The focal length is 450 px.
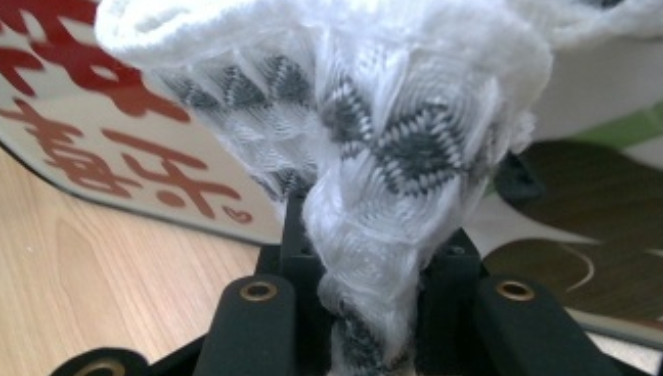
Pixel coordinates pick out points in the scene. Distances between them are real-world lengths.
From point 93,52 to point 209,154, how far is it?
1.67 inches

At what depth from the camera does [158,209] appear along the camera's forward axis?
0.19 metres

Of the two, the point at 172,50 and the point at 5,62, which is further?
the point at 5,62

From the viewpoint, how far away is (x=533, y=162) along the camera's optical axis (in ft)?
0.33

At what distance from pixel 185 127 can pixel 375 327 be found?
3.42 inches

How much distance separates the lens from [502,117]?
0.212ft

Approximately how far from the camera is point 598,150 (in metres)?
0.09

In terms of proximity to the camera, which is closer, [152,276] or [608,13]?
[608,13]

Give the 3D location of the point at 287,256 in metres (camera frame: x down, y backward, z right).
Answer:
(0.012, -0.078, -0.008)

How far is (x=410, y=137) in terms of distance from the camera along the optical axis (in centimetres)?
6.4

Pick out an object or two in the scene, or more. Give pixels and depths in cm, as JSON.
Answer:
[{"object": "white-and-grey sock", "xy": [383, 137], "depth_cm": 6.5}]

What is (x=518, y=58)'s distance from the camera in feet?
0.20

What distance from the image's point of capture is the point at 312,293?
0.08m

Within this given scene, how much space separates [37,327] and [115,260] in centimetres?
5.1

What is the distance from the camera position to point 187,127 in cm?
13.1

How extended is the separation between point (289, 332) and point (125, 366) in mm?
22

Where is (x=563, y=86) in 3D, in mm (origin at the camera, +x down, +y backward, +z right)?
(-16, -71, 37)

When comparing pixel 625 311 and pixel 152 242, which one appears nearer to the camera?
pixel 625 311
